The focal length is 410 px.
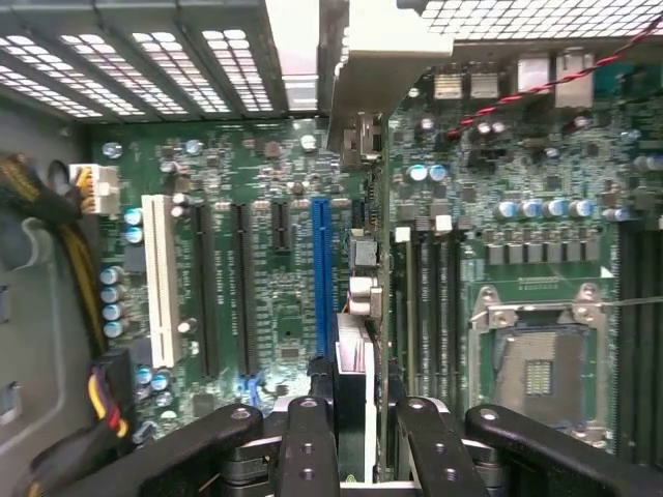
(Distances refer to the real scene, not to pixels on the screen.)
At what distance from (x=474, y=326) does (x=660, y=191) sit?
4.87 inches

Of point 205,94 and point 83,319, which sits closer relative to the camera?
point 205,94

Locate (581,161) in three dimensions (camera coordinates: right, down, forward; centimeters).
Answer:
(13.3, -4.9, 21.5)

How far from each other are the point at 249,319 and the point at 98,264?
0.267 ft

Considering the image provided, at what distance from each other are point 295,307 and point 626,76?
0.207m

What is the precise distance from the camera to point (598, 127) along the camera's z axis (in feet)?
0.700

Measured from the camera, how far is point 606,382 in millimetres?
222

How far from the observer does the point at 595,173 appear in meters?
0.215

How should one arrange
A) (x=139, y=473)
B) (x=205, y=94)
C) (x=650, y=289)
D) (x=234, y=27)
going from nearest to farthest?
(x=139, y=473), (x=234, y=27), (x=205, y=94), (x=650, y=289)

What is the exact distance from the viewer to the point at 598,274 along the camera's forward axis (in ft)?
0.717

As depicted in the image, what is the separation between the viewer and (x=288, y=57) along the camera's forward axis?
136 millimetres

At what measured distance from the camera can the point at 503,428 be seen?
0.315 feet

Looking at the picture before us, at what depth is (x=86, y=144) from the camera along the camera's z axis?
0.205 metres

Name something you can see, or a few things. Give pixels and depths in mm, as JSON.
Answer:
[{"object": "gpu", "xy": [354, 362], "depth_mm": 124}]

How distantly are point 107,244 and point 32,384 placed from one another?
73 millimetres

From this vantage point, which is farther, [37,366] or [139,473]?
[37,366]

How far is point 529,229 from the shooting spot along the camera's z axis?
8.47 inches

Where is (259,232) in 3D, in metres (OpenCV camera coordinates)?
(-0.037, -0.011, 0.212)
